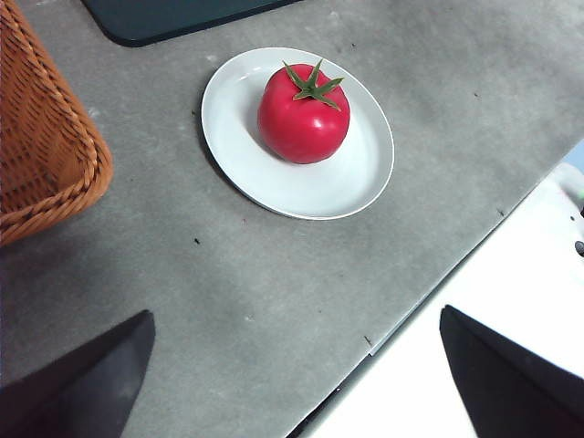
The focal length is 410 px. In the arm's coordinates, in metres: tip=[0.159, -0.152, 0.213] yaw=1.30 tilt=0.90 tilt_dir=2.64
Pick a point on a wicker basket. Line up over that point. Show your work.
Wicker basket: pixel (56, 157)
Spot straight below the gripper: (222, 396)
Offset right in the picture: about -0.131 m
Offset up in the picture: about 0.141 m
Picture right, in the arm's axes = (cos(yaw), sin(yaw)) = (cos(1.30), sin(1.30)) = (0.267, 0.964)
Picture up, in the arm's axes = (-sin(yaw), cos(yaw)) = (-0.964, 0.267)
Move = offset right * picture right + offset up * picture up = -0.131 * (0.267, 0.964) + 0.141 * (-0.964, 0.267) = (-0.171, -0.089) m
Target = tip + move = (0.159, -0.152) + (-0.171, -0.089) = (-0.012, -0.241) m
Distance to move = sqrt((-0.171)^2 + (-0.089)^2) = 0.193 m
Already lined up (within 0.02 m)? 0.193 >= 0.02, so no
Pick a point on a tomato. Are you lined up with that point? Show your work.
Tomato: pixel (303, 123)
Spot straight below the gripper: (222, 396)
Offset right in the picture: about 0.039 m
Offset up in the picture: about 0.193 m
Picture right, in the arm's axes = (cos(yaw), sin(yaw)) = (cos(1.30), sin(1.30)) = (0.267, 0.964)
Picture up, in the arm's axes = (-sin(yaw), cos(yaw)) = (-0.964, 0.267)
Move = offset right * picture right + offset up * picture up = 0.039 * (0.267, 0.964) + 0.193 * (-0.964, 0.267) = (-0.176, 0.089) m
Target = tip + move = (0.159, -0.152) + (-0.176, 0.089) = (-0.017, -0.063) m
Distance to move = sqrt((-0.176)^2 + 0.089^2) = 0.197 m
Lined up (within 0.02 m)? 0.197 >= 0.02, so no
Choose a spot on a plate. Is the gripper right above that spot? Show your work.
Plate: pixel (333, 187)
Spot straight below the gripper: (222, 396)
Offset right in the picture: about 0.086 m
Offset up in the picture: about 0.182 m
Picture right, in the arm's axes = (cos(yaw), sin(yaw)) = (cos(1.30), sin(1.30)) = (0.267, 0.964)
Picture up, in the arm's axes = (-sin(yaw), cos(yaw)) = (-0.964, 0.267)
Move = offset right * picture right + offset up * picture up = 0.086 * (0.267, 0.964) + 0.182 * (-0.964, 0.267) = (-0.152, 0.131) m
Target = tip + move = (0.159, -0.152) + (-0.152, 0.131) = (0.007, -0.021) m
Distance to move = sqrt((-0.152)^2 + 0.131^2) = 0.201 m
Lined up (within 0.02 m)? 0.201 >= 0.02, so no
